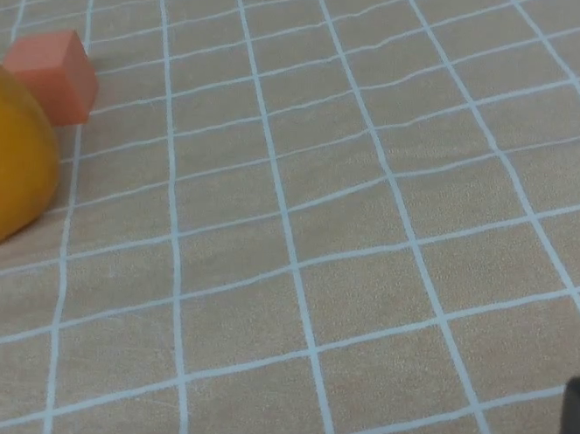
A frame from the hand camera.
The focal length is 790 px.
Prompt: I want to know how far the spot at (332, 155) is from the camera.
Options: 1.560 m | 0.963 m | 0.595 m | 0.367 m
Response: 0.367 m

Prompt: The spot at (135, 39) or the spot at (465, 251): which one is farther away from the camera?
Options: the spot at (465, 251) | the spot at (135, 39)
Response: the spot at (135, 39)

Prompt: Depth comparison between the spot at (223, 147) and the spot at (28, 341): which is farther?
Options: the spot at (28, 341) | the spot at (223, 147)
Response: the spot at (223, 147)

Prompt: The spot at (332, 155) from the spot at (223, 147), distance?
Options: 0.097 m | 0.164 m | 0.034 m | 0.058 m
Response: 0.058 m

